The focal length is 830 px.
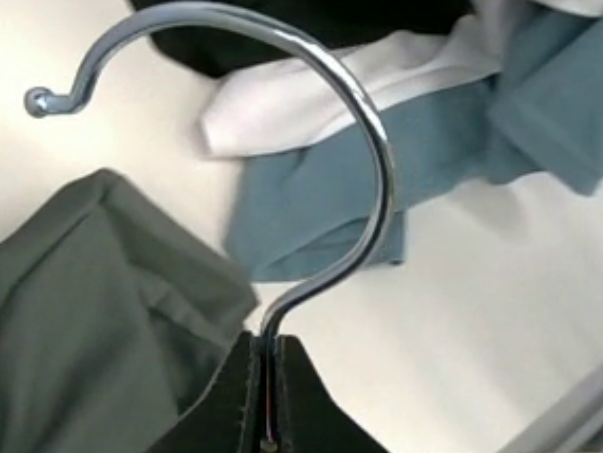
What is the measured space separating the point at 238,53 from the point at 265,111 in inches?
1.93

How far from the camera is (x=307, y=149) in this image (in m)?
0.551

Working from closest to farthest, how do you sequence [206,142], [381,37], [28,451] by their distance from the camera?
[28,451]
[206,142]
[381,37]

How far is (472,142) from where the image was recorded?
1.950 ft

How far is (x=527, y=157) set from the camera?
552mm

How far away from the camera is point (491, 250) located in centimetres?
59.8

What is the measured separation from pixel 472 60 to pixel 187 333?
0.297 meters

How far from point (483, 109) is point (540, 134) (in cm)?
8.4

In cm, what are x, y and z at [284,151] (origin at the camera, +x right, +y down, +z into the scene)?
(-1.1, -4.9, 54.6)

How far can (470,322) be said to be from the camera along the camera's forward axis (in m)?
0.559

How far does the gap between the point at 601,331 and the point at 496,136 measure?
6.77 inches

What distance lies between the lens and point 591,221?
658mm

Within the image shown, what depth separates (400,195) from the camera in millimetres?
566

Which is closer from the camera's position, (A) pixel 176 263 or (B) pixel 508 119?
(A) pixel 176 263

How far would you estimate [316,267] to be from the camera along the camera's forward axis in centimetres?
52.6

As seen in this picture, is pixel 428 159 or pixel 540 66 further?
pixel 428 159

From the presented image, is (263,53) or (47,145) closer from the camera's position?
(47,145)

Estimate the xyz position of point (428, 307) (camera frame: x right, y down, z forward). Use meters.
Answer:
(0.084, 0.055, 0.551)

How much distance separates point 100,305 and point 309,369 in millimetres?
277

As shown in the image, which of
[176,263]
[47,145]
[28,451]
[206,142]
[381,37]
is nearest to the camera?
[28,451]

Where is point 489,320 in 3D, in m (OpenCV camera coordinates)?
(0.129, 0.065, 0.567)

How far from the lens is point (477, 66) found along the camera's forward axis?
588 millimetres

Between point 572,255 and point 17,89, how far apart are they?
0.414 metres
